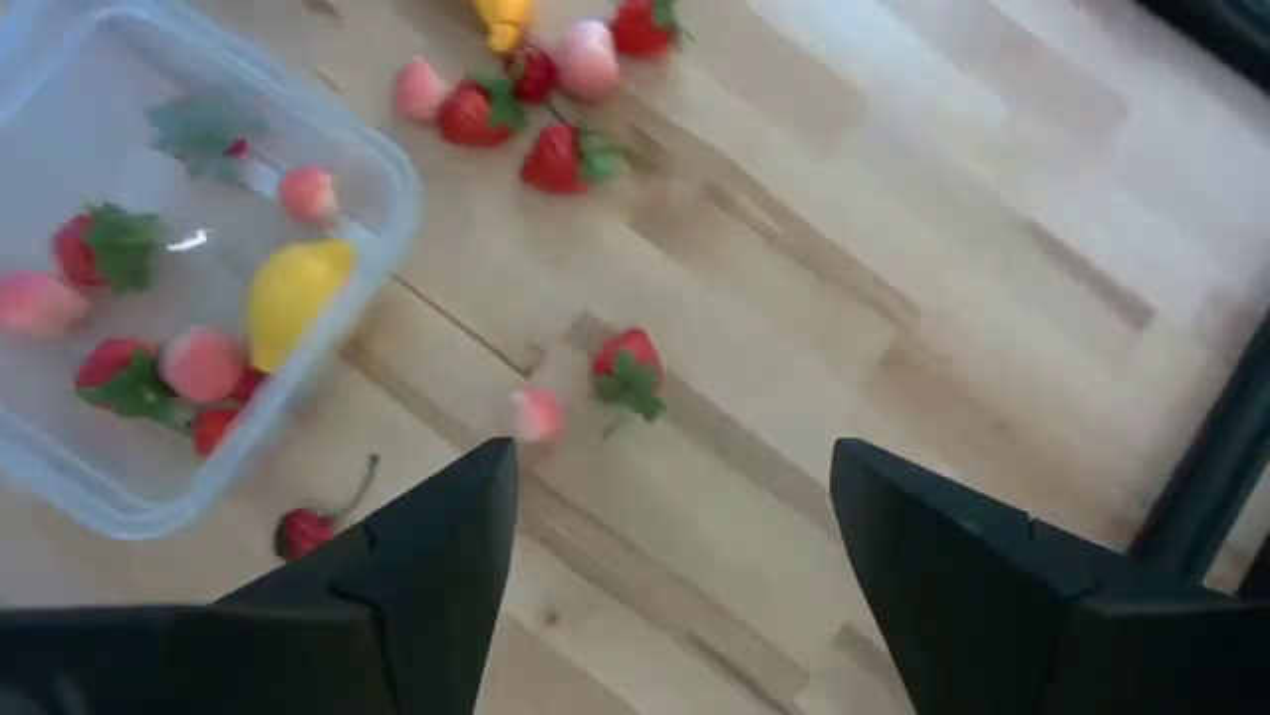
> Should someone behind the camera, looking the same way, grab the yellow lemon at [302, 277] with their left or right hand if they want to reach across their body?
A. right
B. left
A
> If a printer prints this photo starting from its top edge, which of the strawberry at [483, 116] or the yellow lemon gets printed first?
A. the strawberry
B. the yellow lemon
A
